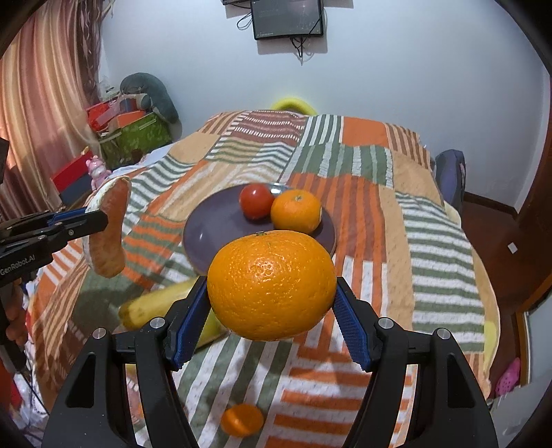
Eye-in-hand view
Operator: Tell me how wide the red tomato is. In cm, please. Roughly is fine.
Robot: approx. 4 cm
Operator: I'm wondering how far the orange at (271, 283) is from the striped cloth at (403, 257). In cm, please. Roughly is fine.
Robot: approx. 22 cm
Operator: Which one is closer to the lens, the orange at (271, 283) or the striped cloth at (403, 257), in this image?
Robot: the orange
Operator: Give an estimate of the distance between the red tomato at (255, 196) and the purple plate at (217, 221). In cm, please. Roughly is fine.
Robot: approx. 6 cm
